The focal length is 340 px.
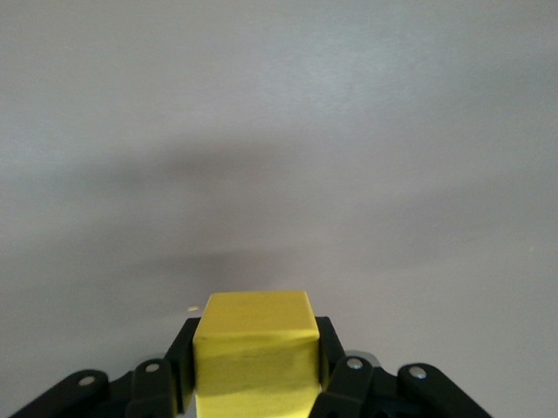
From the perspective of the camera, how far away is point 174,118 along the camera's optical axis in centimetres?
25.8

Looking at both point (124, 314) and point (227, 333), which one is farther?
point (124, 314)

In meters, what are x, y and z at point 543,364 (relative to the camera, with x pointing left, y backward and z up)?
(-0.259, -0.330, -0.152)

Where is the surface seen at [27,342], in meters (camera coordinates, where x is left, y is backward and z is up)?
(0.231, -0.305, -0.121)

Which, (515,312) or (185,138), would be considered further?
(515,312)

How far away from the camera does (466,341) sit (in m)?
0.320

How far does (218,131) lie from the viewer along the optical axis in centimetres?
26.2

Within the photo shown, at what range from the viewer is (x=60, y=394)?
99 mm

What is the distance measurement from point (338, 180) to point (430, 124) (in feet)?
0.275

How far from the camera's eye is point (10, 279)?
288 millimetres

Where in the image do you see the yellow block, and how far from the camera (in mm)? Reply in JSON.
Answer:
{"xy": [255, 353], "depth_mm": 127}

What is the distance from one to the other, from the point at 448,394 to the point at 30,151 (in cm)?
31.0

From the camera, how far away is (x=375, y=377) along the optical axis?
0.110 meters

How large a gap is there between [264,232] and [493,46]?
0.227 metres

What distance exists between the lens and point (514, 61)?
0.836ft

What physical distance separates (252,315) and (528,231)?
275 mm

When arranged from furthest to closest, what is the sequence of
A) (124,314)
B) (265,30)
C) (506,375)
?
1. (506,375)
2. (124,314)
3. (265,30)

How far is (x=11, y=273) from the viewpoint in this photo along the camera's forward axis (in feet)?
0.940
